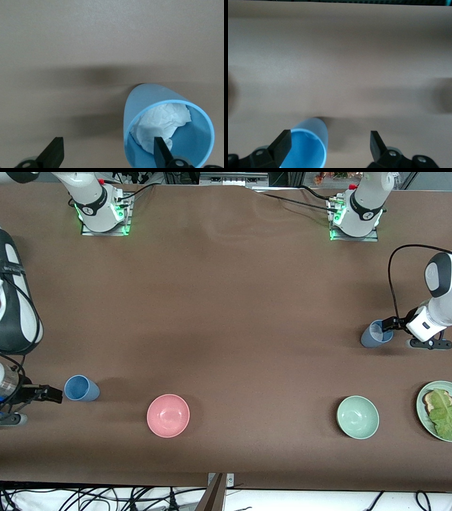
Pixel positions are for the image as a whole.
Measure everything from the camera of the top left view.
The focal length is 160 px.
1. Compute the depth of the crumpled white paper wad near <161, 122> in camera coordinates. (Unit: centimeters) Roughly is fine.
~18 centimeters
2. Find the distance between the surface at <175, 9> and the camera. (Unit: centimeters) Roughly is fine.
~20 centimeters
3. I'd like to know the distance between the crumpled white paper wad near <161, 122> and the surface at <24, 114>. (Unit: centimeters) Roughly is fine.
~19 centimeters
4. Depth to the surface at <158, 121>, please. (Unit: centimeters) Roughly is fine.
~18 centimeters
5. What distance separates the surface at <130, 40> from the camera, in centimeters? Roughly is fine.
~21 centimeters
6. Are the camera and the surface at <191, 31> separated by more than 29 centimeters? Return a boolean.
false
